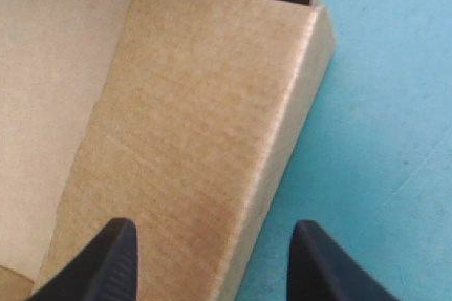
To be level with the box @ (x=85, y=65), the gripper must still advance 6.9 inches.
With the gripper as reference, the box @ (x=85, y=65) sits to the left.
